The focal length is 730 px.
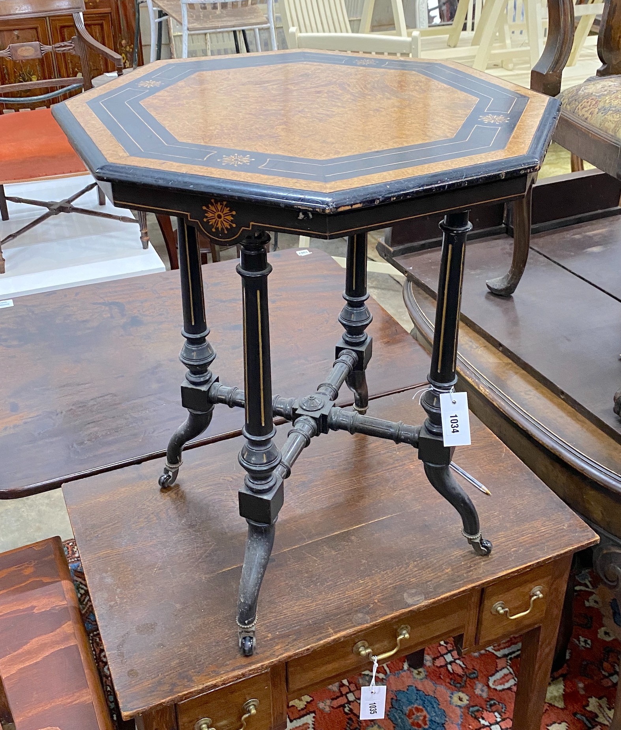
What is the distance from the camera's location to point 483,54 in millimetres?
3469

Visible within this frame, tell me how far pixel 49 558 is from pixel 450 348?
862mm

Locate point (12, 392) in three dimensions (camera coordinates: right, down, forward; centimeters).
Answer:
(-67, 6, 163)

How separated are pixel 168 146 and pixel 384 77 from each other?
0.50 m

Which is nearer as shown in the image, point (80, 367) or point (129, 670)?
point (129, 670)

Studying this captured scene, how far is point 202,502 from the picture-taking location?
4.55 ft

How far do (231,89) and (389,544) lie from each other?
0.83 meters

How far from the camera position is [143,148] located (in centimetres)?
97

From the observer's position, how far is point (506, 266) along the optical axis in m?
2.20

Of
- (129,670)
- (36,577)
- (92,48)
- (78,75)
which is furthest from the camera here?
(78,75)

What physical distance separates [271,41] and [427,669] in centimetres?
348

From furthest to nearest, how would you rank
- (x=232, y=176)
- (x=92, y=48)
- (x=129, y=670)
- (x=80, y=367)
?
(x=92, y=48) → (x=80, y=367) → (x=129, y=670) → (x=232, y=176)

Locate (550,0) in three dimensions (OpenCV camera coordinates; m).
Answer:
(0.57, -0.87, 1.73)

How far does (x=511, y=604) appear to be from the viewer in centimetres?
131

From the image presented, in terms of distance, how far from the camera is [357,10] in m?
5.40

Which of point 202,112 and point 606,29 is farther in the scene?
point 606,29

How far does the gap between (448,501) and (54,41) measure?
4471 mm

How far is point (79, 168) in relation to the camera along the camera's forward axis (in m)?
2.90

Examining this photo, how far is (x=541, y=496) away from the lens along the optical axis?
1.40 m

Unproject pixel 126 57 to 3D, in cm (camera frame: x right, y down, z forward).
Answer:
(-121, -202, 477)

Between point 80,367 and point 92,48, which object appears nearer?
point 80,367

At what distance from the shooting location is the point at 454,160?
0.93 m

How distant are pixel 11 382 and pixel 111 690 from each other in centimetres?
72
